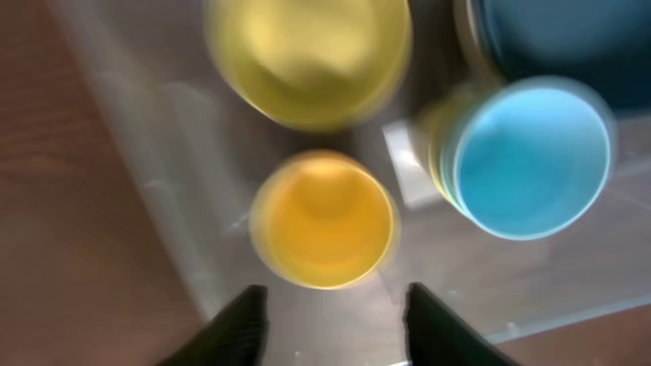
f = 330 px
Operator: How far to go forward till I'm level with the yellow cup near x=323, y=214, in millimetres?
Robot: 182 millimetres
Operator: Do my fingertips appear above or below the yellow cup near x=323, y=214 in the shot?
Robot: below
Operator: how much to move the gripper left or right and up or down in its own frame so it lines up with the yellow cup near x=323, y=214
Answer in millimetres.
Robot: 3 millimetres to the left and 82 millimetres down
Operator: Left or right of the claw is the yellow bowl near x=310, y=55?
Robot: left
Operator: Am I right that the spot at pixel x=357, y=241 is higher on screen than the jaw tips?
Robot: yes
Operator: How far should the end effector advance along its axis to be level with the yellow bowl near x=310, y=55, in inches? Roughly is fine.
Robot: 8 inches
